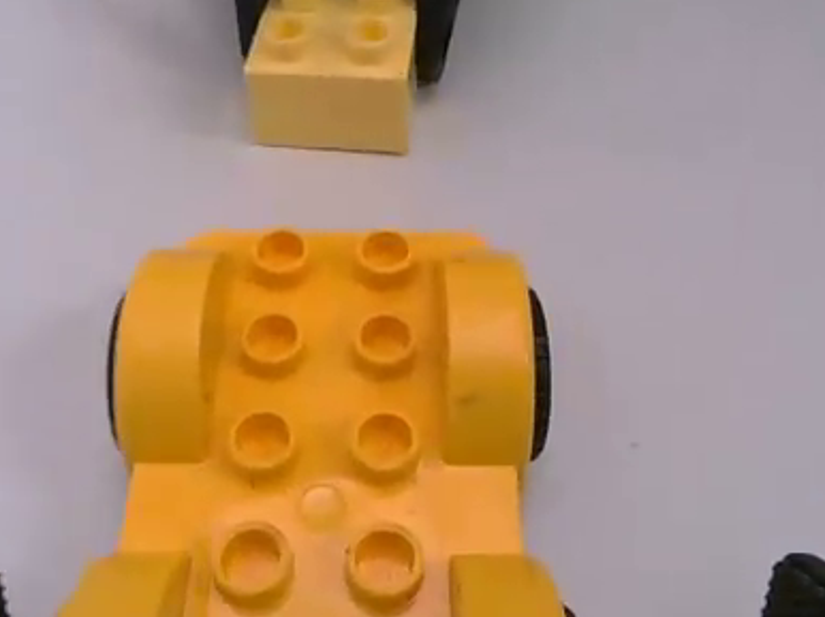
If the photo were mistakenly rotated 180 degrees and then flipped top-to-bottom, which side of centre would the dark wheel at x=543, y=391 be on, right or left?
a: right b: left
b
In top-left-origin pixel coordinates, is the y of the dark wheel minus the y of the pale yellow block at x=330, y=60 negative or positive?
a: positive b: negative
a
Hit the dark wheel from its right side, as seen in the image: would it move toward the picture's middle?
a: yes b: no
a
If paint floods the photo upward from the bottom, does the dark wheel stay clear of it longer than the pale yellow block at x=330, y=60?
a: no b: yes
a
